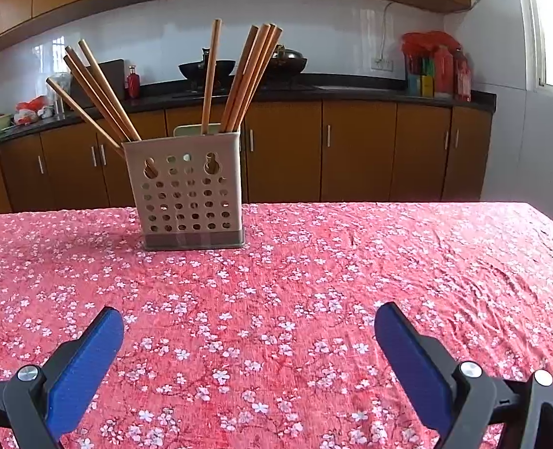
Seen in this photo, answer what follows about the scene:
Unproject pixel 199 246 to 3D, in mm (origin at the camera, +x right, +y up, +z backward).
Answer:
(-95, -27, -370)

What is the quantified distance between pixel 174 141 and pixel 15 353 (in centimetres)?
27.9

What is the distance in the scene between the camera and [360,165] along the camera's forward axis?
1551 mm

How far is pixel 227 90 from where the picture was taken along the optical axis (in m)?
1.41

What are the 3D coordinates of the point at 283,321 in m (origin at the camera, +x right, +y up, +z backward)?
(0.008, -0.087, -0.263)

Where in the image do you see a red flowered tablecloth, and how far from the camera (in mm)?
(349, 275), 327 mm

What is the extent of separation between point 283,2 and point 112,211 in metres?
1.84

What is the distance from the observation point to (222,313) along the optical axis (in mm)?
271

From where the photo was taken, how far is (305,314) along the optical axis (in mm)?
272

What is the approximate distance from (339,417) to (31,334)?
290 mm

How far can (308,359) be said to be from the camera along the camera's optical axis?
0.22 metres

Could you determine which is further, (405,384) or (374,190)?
(374,190)

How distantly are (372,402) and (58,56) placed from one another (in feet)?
8.16

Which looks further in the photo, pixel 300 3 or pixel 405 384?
pixel 300 3

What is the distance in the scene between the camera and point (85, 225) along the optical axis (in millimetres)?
424

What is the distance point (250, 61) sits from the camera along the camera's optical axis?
0.25 metres

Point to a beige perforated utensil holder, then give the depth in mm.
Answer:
(189,199), 341 mm

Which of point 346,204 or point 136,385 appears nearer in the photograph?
point 136,385

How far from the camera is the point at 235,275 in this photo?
327 millimetres
